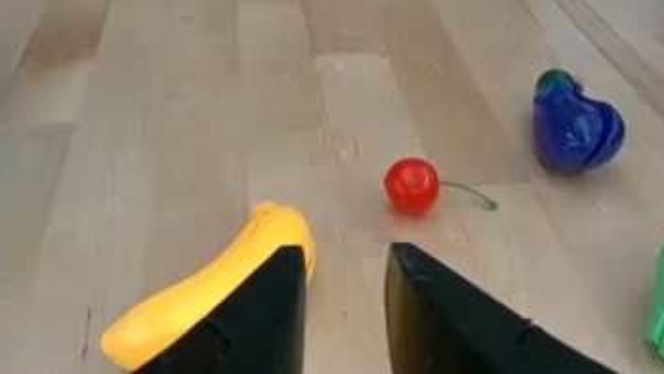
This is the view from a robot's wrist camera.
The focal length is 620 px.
Ignoring left-right and up-down, how far ahead of the fingers along the gripper's axis is the curved yellow plastic banana near column 161, row 319 (cm)? Use a full sentence.
Answer: The fingertips would draw even with the curved yellow plastic banana near column 161, row 319 after a forward move of 8.6 centimeters.
Give the distance from the end effector fingertips to the red cherry near column 411, row 180. (in cm) Reply in plain English.
Answer: Distance from the fingertips to the red cherry near column 411, row 180: 17.6 centimeters.
Estimate the sideways and vertical offset of the curved yellow plastic banana near column 161, row 319 from the gripper's line of sight. (in cm) Use a full sentence.
Answer: Before approaching the curved yellow plastic banana near column 161, row 319, the arm must first move 5.6 centimeters left and 6.8 centimeters down.
